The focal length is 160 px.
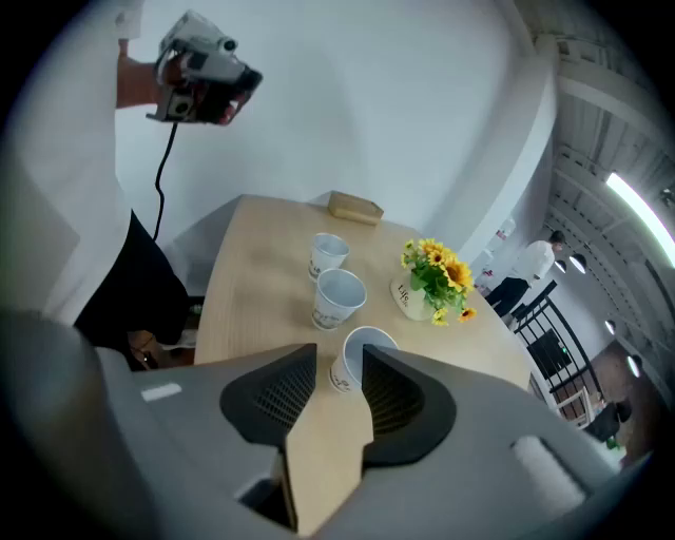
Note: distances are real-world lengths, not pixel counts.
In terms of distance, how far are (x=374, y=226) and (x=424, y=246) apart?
44.6cm

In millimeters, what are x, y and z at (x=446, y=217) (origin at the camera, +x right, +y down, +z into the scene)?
(782, -362, 1009)

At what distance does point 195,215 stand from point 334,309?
0.738 m

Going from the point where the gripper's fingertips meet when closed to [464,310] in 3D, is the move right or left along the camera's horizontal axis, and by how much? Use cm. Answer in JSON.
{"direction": "right", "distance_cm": 21.9}

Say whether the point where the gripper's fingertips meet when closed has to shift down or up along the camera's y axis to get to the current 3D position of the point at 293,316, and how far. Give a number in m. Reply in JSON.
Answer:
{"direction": "down", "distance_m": 0.032}

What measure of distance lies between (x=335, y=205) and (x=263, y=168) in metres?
0.328

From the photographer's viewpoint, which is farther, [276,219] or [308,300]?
[276,219]

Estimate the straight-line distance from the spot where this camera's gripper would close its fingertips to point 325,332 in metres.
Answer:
0.164

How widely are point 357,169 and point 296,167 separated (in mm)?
264

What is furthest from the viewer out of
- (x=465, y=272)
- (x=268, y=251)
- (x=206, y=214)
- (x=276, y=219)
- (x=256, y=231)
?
(x=206, y=214)

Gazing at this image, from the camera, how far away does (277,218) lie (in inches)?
19.28

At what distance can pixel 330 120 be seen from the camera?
0.480 metres

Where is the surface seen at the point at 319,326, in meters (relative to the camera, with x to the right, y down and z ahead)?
(-0.034, 0.099, 0.257)

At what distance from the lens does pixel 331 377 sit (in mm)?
198

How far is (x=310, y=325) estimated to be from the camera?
0.850 feet

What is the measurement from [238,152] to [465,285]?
78.5 cm

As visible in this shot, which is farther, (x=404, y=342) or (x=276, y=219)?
(x=276, y=219)

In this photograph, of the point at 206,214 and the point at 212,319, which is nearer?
the point at 212,319

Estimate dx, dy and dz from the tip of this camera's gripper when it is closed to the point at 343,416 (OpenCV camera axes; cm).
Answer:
(1.2, 14.8, 6.2)

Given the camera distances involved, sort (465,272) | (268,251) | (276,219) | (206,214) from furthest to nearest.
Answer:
(206,214) → (276,219) → (268,251) → (465,272)

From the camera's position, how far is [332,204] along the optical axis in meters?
0.668

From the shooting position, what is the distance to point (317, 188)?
655 millimetres

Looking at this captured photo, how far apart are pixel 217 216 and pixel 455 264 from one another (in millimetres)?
836

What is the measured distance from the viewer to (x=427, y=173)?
753 mm

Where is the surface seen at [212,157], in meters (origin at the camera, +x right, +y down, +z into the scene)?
(-0.469, -0.406, 0.427)

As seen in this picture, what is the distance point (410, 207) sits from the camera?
882 mm

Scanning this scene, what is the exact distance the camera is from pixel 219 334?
191 millimetres
